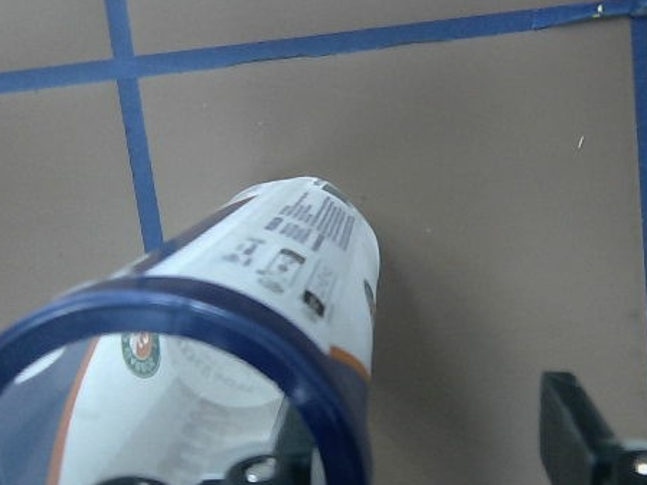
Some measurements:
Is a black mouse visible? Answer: No
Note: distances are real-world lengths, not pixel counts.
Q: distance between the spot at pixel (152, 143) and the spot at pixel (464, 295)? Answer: 16.7 centimeters
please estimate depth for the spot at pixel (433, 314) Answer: 32.6 centimeters
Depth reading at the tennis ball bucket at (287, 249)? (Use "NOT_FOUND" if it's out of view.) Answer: 16.7 centimeters
